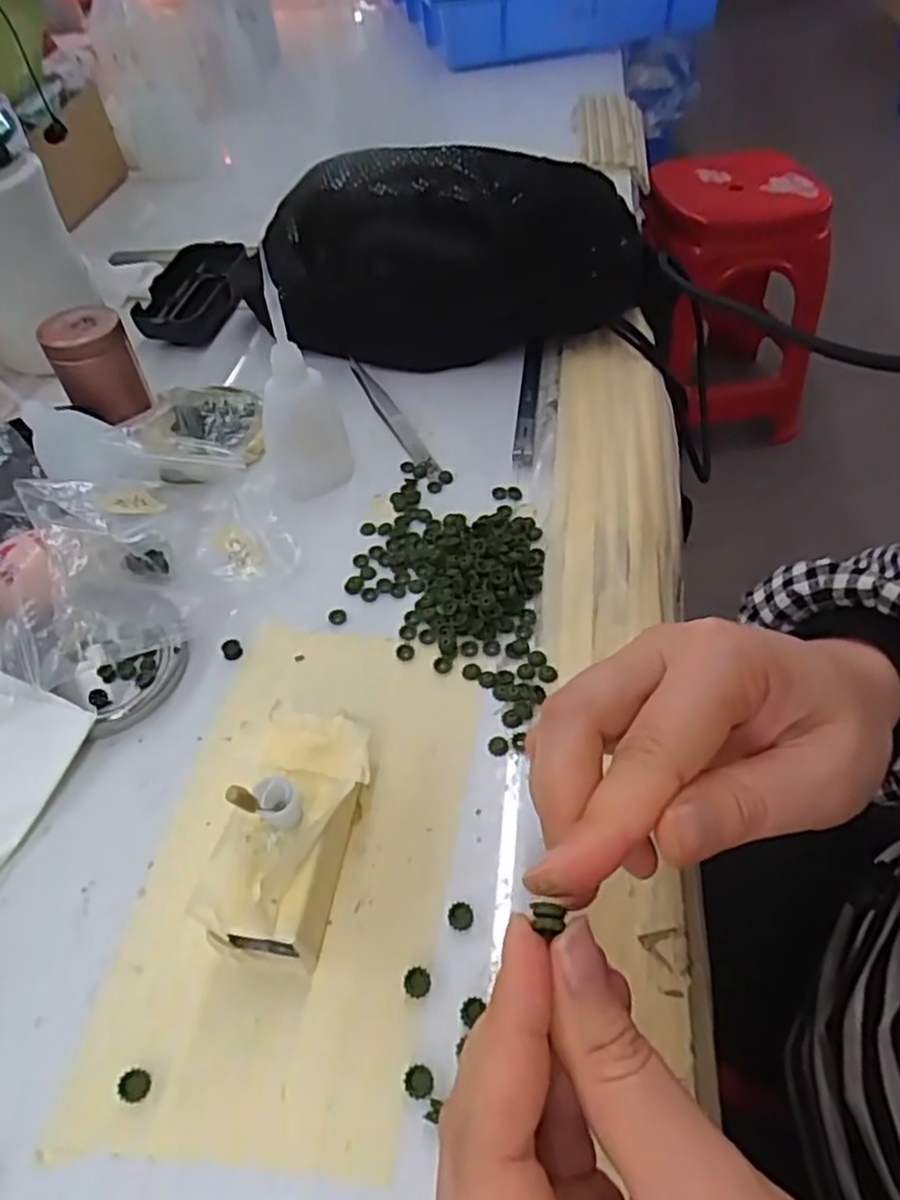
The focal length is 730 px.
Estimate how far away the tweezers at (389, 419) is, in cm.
43.8
